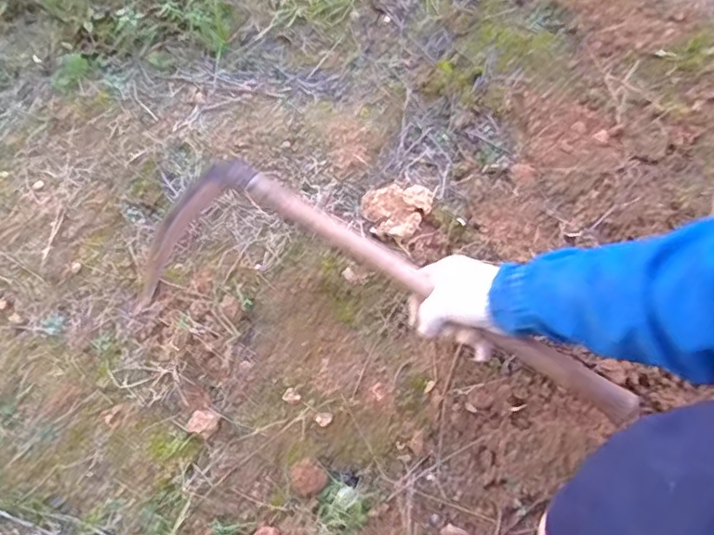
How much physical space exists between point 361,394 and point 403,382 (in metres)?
0.052

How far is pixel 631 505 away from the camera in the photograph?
0.272 meters

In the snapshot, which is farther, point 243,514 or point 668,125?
point 668,125

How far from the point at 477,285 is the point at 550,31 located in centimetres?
51.4

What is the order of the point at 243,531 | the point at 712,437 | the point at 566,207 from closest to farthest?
1. the point at 712,437
2. the point at 243,531
3. the point at 566,207

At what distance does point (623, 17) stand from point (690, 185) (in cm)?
29.8

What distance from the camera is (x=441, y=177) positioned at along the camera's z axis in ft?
2.675

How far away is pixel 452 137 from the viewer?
85.4 centimetres

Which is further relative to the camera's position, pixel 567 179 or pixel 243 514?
pixel 567 179

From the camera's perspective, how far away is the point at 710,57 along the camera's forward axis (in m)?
0.878

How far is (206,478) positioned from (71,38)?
657mm

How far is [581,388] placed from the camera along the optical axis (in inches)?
24.66

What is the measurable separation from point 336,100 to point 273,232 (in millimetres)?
228

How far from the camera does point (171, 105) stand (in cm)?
82.7

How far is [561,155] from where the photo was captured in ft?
2.754

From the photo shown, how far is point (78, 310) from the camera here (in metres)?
0.727

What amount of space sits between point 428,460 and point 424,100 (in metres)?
0.499

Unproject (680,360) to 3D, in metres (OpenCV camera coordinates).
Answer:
(0.261, 0.075, 0.484)

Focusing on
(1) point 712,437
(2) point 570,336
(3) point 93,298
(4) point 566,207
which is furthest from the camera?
(4) point 566,207

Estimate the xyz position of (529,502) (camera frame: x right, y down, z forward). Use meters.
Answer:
(0.187, 0.255, 0.646)

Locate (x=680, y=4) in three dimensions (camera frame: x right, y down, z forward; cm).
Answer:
(50.3, -40.9, 93.2)

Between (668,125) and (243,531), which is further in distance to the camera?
(668,125)

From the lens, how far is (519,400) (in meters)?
0.694
